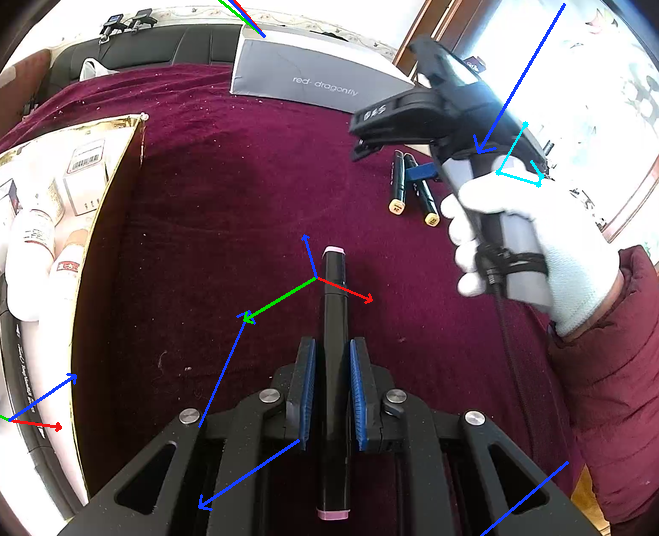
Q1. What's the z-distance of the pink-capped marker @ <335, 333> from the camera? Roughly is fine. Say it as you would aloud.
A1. twelve centimetres

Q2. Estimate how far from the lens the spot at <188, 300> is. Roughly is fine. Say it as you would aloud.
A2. twelve centimetres

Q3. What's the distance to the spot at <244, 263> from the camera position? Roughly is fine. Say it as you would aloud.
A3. fourteen centimetres

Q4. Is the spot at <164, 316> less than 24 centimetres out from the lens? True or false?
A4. true

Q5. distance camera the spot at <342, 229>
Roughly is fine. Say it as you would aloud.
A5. nineteen centimetres

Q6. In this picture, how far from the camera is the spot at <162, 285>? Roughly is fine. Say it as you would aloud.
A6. twelve centimetres

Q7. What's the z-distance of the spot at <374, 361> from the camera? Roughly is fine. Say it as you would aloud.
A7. fourteen centimetres

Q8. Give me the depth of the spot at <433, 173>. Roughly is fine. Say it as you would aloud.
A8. twenty-five centimetres

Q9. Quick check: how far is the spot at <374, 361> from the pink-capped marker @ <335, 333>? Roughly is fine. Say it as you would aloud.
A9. three centimetres

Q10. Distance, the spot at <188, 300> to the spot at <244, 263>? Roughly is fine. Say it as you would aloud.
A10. four centimetres

